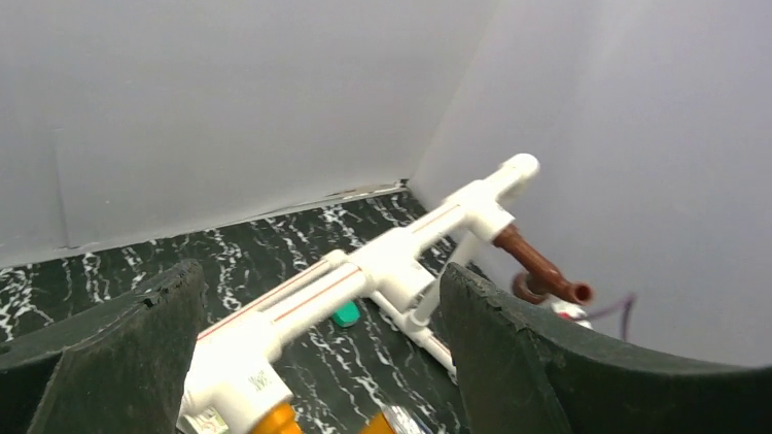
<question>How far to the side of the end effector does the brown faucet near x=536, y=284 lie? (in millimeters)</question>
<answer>Right: 203 millimeters</answer>
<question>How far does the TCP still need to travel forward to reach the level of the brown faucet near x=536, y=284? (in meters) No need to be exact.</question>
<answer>0.14 meters</answer>
